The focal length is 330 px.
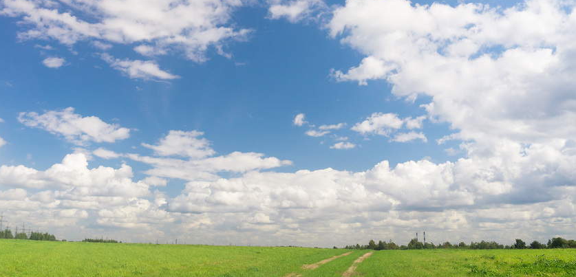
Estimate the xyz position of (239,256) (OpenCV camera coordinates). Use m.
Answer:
(-9.51, 22.88, 62.11)

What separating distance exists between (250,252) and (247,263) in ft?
116

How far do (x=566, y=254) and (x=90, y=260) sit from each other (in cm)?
6137

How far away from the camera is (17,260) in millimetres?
38850

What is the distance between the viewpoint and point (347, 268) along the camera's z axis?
41.6 meters

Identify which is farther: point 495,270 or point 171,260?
point 171,260

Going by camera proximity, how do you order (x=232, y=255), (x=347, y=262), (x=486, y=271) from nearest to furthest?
1. (x=486, y=271)
2. (x=347, y=262)
3. (x=232, y=255)

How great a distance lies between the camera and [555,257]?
3660cm

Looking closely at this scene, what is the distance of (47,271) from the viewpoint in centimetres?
3072

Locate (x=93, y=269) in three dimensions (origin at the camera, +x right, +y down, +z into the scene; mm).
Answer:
(-21277, 14511, 34552)

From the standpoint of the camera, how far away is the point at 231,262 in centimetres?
4775

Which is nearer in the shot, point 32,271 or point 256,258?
point 32,271

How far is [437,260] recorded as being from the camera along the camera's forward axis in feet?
171

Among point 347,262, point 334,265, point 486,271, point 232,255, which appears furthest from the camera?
point 232,255

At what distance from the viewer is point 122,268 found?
3575 centimetres

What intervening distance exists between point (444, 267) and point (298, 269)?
1602 cm

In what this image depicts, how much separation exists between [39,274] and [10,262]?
1407 centimetres

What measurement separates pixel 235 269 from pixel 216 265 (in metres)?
5.40

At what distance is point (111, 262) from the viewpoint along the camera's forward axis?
137 feet

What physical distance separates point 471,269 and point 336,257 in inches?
1501

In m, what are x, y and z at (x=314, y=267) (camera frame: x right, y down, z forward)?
(3.10, 16.46, 41.67)

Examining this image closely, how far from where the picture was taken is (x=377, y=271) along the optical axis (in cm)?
3569

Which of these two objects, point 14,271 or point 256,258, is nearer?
point 14,271
